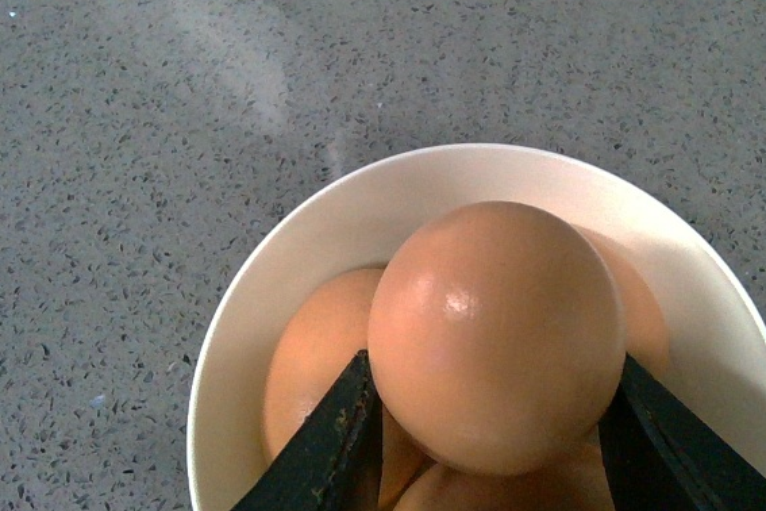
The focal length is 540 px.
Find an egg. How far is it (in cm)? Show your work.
Pixel: (496, 333)
Endpoints: (496, 202), (496, 473)
Apparent span = 473 - 202 = 271 px
Actual span: about 3.9 cm
Distance = focal length * actual span / apparent span = 540 * 3.9 / 271 = 7.8 cm
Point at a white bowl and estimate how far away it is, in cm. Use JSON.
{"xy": [727, 377], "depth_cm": 11.3}
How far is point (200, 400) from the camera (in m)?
0.11
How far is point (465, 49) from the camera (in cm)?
21.5
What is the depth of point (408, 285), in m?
0.08
